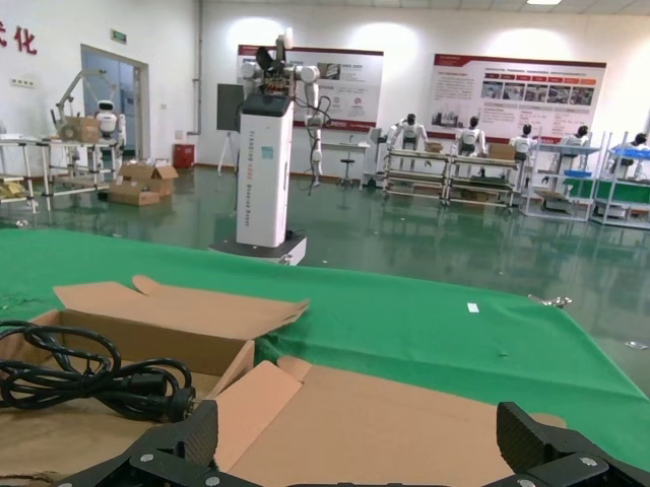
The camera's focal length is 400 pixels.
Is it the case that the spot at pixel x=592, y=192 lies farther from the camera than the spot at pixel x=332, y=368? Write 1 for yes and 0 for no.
1
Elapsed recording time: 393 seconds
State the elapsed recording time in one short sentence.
The elapsed recording time is 393 seconds.
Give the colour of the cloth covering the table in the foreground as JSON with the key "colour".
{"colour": "green"}
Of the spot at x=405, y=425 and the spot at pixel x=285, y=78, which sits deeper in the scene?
The spot at pixel x=285, y=78.
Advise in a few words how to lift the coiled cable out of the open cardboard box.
Grip the whole coil, avoiding tangles.
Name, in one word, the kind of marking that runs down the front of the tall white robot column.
Text
